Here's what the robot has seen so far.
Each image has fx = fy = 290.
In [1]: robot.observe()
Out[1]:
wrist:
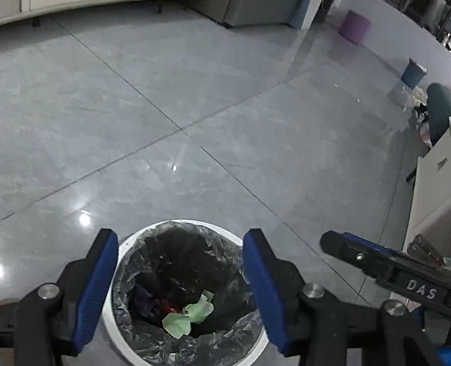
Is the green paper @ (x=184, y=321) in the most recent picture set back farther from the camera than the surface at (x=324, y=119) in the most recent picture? No
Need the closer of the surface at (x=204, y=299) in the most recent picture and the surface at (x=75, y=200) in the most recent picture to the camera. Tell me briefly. The nearer one is the surface at (x=204, y=299) in the most recent picture.
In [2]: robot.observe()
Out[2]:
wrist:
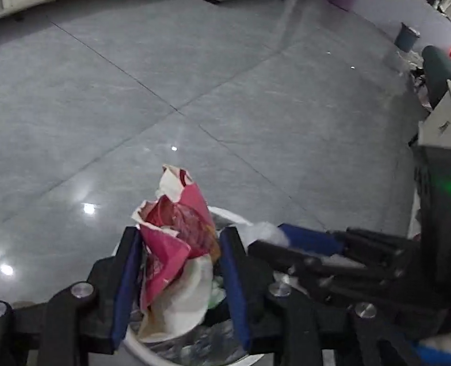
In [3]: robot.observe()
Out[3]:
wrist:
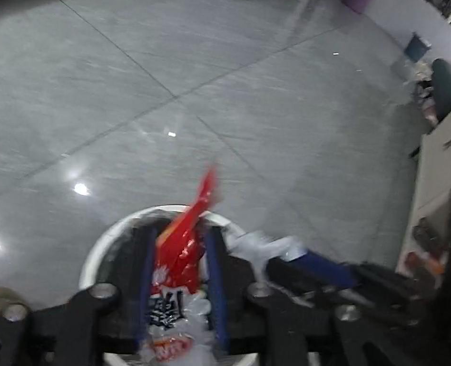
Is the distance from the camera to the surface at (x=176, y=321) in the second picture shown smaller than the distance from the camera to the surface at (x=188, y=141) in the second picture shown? Yes
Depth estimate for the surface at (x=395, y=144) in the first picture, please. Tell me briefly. 160.9 cm.
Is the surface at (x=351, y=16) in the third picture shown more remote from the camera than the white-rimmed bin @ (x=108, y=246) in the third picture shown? Yes
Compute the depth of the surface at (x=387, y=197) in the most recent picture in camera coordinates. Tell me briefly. About 104.7 cm from the camera.
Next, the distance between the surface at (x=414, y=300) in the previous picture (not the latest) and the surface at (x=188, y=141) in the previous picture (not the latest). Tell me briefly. Somewhere around 78.7 cm.
